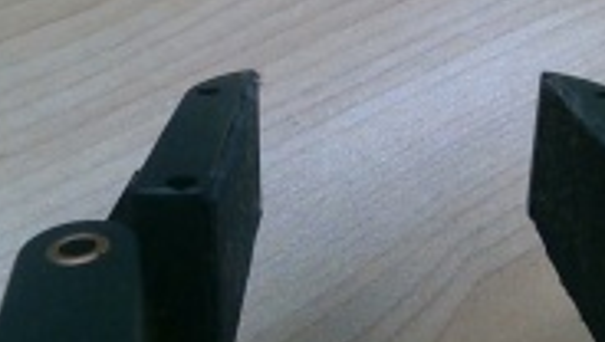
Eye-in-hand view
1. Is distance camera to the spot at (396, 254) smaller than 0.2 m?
yes
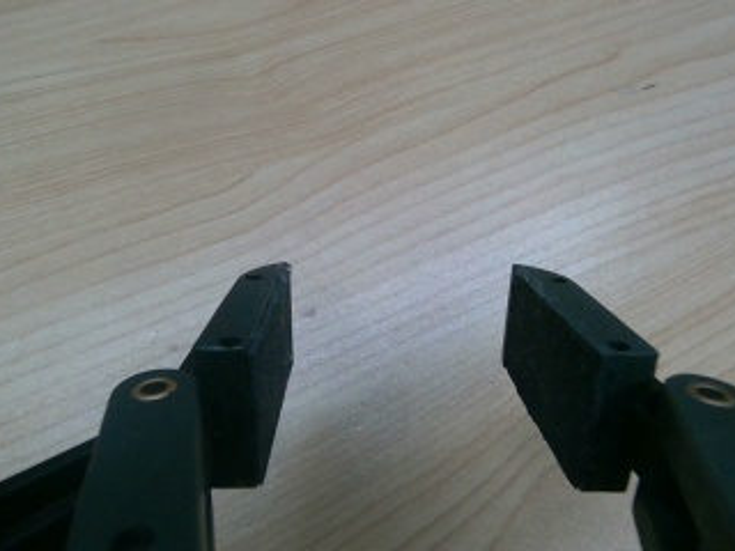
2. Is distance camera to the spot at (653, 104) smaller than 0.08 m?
no
